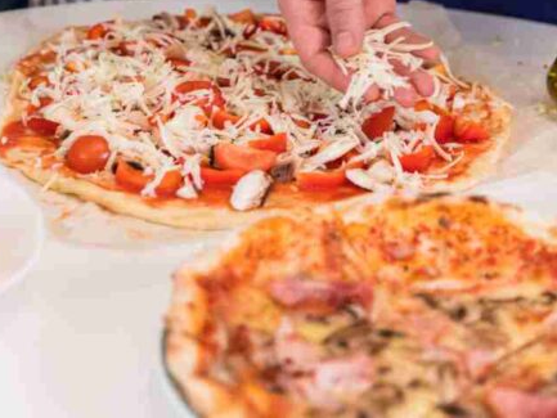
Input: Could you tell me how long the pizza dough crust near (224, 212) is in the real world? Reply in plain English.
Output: Around 1.0 feet long.
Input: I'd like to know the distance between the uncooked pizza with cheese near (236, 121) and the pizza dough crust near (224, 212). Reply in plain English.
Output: Straight line: 0.3 feet.
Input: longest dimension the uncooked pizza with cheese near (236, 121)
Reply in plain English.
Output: It's about 1.0 feet long.
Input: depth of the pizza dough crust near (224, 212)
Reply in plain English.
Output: Maybe 4.6 feet.
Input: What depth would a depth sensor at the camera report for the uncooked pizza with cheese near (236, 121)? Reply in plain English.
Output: It's 4.9 feet away.
